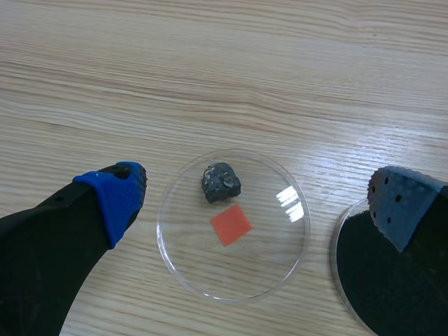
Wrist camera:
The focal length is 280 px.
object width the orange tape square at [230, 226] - 2.1 cm
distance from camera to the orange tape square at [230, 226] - 17.1 cm
